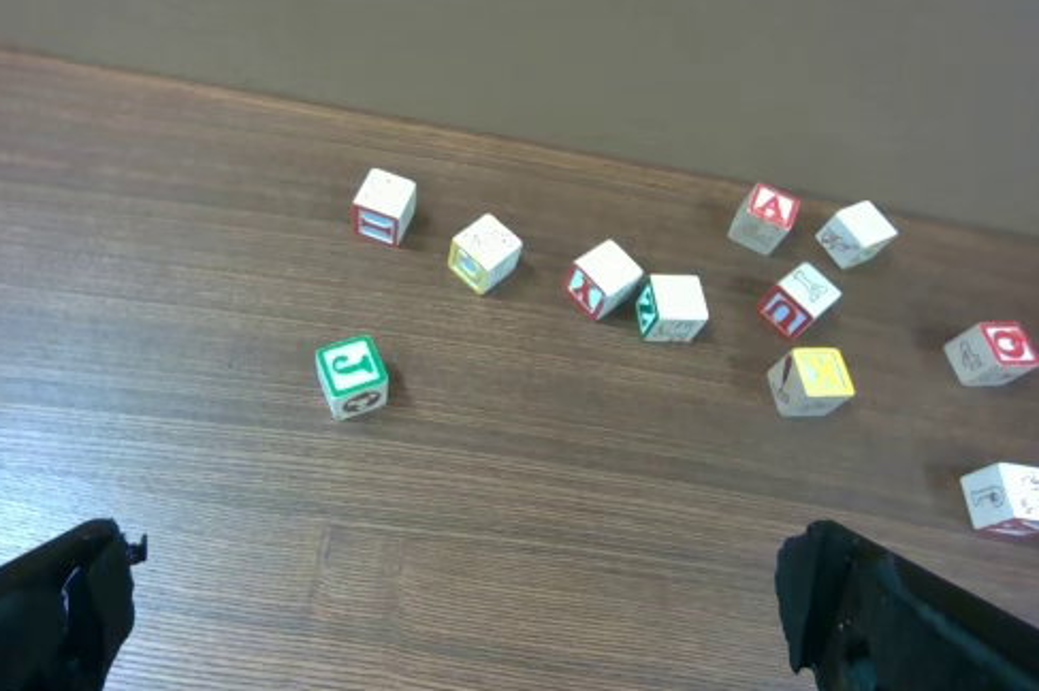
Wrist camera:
Would you mind estimating how wide the green-faced cube at (350,372) is?
Options: 0.133 metres | 0.031 metres | 0.064 metres | 0.015 metres
Answer:
0.031 metres
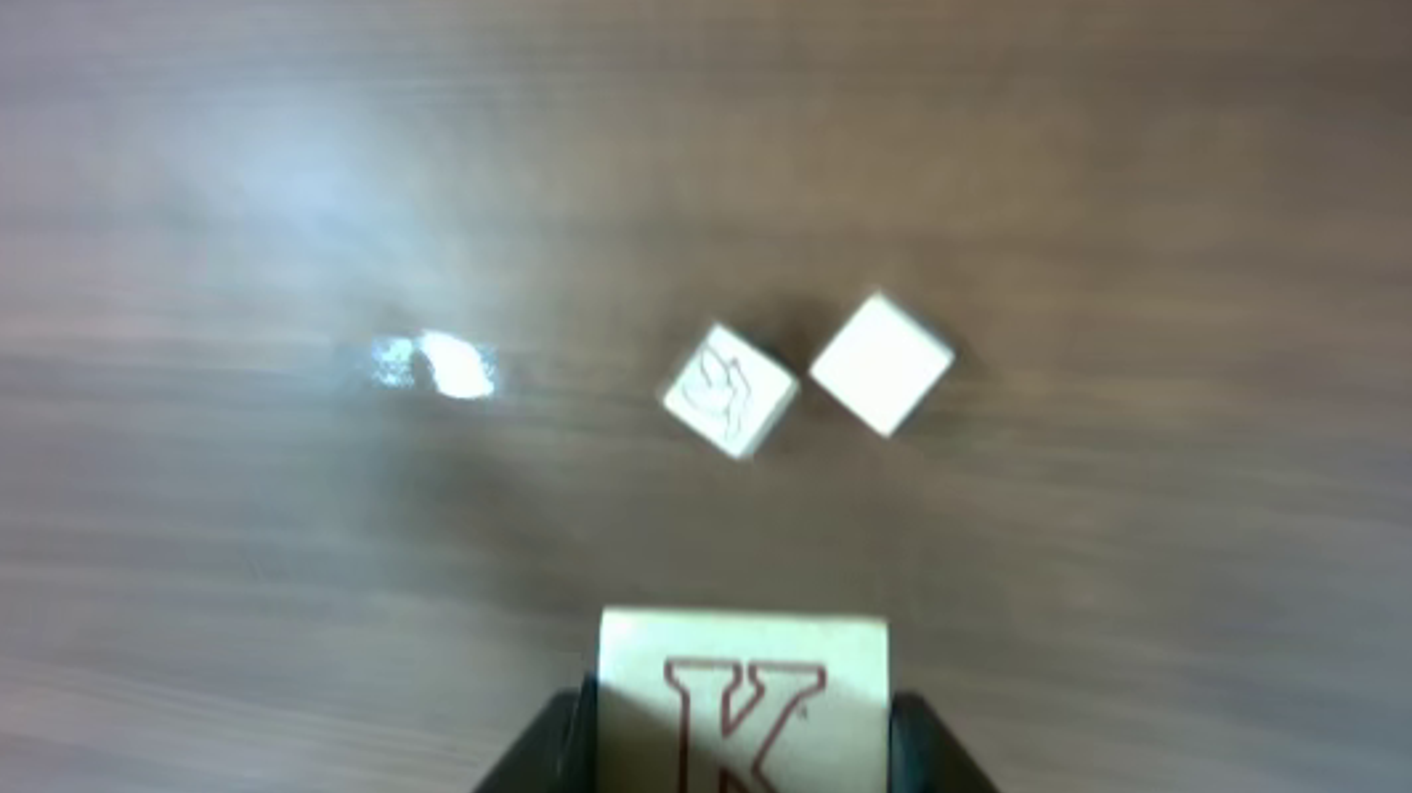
Would you mind estimating how wide the white bird cube at (728,399) is?
Options: 0.009 metres | 0.033 metres | 0.017 metres
Answer:
0.033 metres
